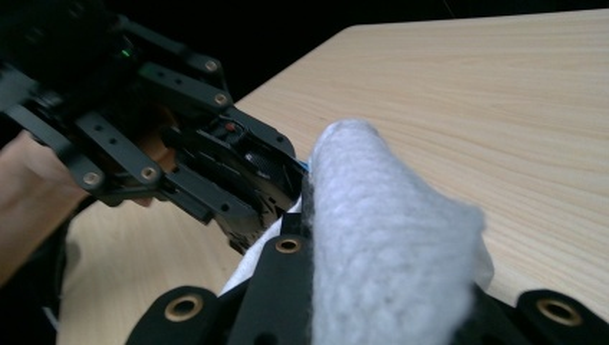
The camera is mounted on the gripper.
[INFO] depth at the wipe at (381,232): 7 centimeters
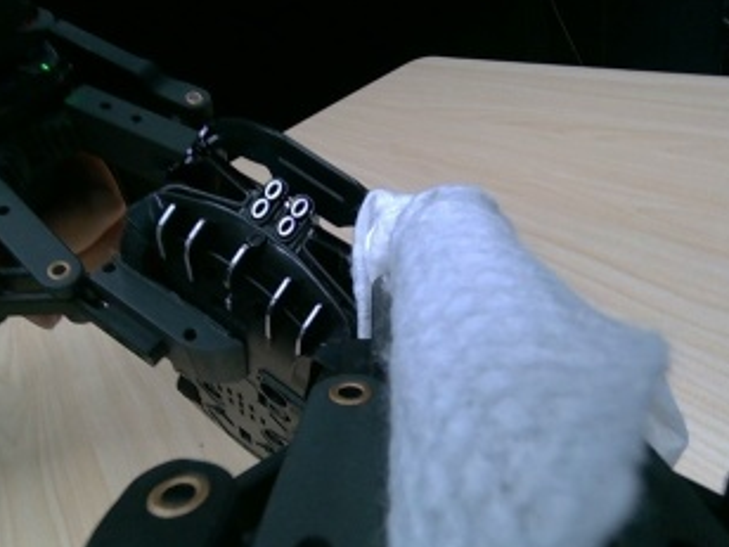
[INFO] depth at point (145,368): 32 centimeters
